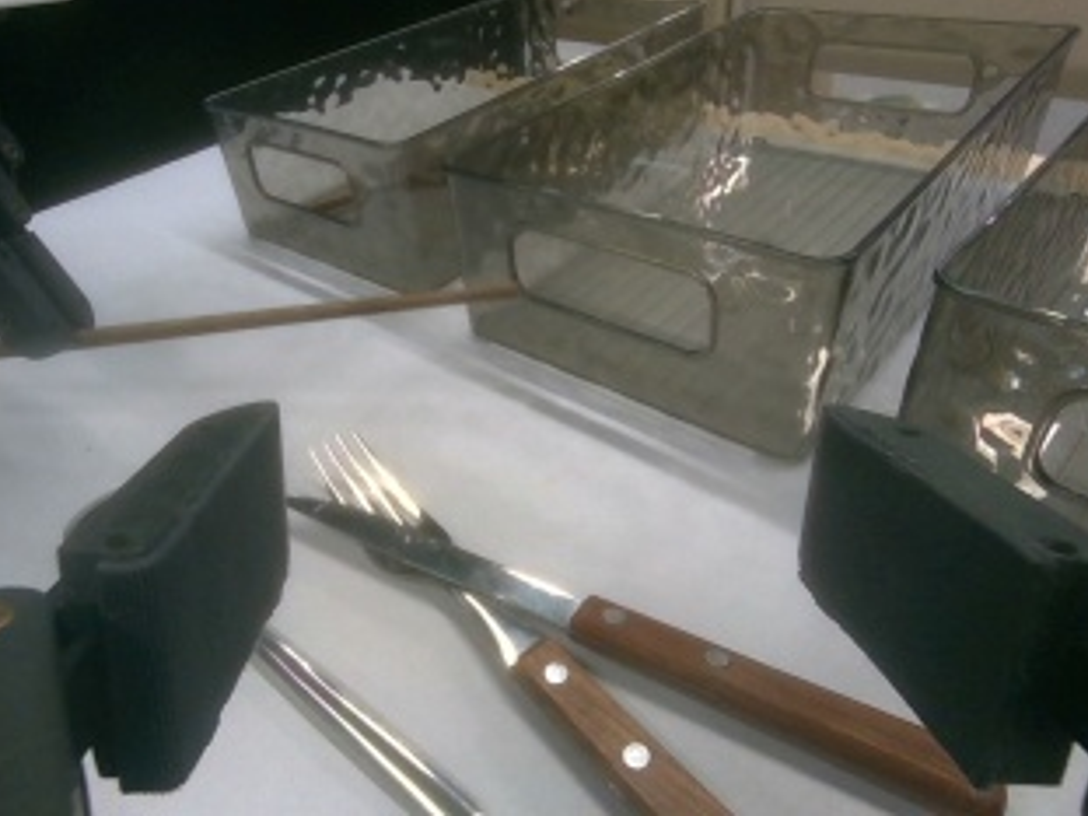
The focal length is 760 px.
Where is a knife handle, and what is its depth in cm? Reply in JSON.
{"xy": [876, 744], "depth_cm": 16.6}
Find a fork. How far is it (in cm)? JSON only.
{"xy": [648, 775], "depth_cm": 16.6}
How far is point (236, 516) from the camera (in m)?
0.080
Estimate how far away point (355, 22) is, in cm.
87.0
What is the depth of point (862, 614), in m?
0.090
